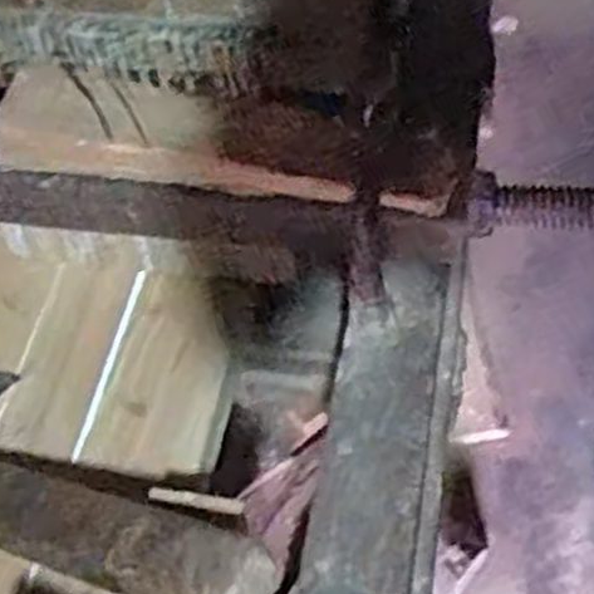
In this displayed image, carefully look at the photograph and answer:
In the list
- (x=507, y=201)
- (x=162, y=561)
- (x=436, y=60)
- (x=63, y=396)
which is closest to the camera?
(x=162, y=561)

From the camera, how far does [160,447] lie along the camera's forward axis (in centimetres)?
56.3

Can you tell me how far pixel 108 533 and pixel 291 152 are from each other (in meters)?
0.228

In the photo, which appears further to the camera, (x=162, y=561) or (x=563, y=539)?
(x=563, y=539)

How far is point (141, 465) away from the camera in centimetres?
55.8

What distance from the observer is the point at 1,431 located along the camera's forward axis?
57.7cm

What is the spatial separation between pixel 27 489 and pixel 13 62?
541 millimetres

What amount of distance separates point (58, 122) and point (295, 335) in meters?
0.208

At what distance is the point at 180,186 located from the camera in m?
0.546

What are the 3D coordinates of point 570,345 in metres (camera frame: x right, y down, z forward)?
(0.388, 0.069, 1.413)

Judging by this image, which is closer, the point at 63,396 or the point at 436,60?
the point at 63,396

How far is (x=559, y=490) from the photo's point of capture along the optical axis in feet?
4.374

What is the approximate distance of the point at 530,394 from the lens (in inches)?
54.76

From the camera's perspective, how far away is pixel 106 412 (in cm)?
57.8

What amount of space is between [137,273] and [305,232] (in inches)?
5.10

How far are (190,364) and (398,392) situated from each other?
14.4 centimetres

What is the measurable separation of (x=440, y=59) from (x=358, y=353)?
0.374 meters

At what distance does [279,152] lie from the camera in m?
0.544

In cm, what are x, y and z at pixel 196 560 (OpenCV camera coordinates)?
(-3.9, 10.3, 39.8)

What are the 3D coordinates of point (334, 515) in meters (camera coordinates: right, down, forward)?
(0.018, 0.105, 0.488)

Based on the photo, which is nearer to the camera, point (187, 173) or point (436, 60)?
point (187, 173)

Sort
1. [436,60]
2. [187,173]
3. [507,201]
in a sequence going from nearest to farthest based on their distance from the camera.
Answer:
[187,173] → [507,201] → [436,60]

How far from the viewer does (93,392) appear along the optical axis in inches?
23.73
